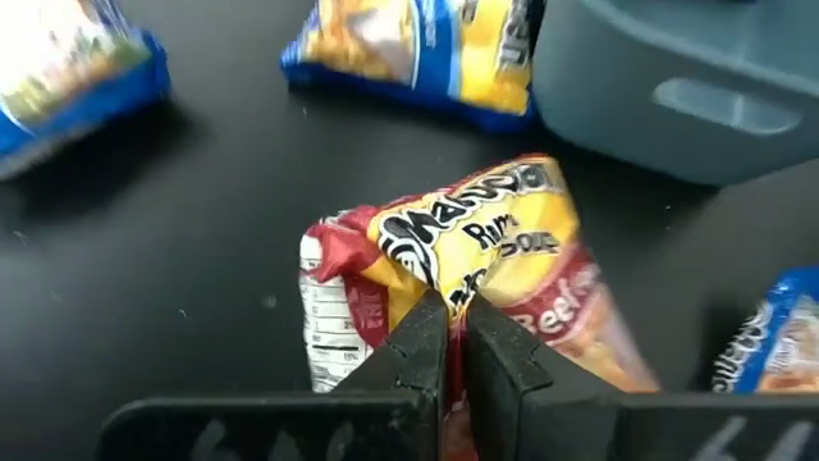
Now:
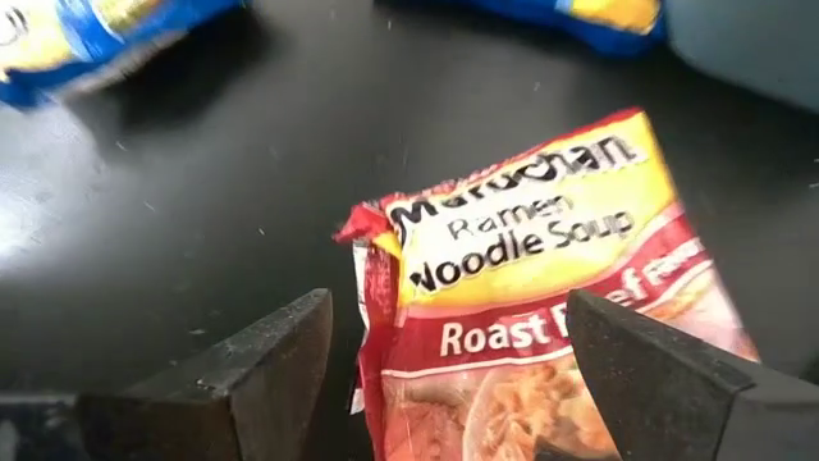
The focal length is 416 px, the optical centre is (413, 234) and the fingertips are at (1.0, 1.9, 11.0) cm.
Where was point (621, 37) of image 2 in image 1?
[503, 118]
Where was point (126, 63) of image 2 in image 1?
[34, 154]
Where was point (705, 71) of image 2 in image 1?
[572, 142]
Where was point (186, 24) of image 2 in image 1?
[101, 116]
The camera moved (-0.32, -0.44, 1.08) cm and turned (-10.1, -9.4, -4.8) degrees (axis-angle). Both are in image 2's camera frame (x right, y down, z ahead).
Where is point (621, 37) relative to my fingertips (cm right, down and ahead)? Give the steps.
Match in image 1: (503, 118)
Lens distortion: small, but the point shifts too little to triangulate reliably
Depth ≈ 16.0 cm
Right of the camera ≈ 8.1 cm
Down from the camera ≈ -7.7 cm
From the fingertips = (right, down, depth) - fingertips = (8.1, -7.7, 16.0) - (1.0, 1.9, 11.0) = (7.1, -9.6, 5.0) cm
Between the fingers? no
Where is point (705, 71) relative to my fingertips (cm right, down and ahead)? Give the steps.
Match in image 1: (572, 142)
Lens distortion: small, but the point shifts too little to triangulate reliably
Depth ≈ 16.0 cm
Right of the camera ≈ 11.4 cm
Down from the camera ≈ -6.4 cm
From the fingertips = (right, down, depth) - fingertips = (11.4, -6.4, 16.0) - (1.0, 1.9, 11.0) = (10.4, -8.3, 5.0) cm
Between the fingers? no
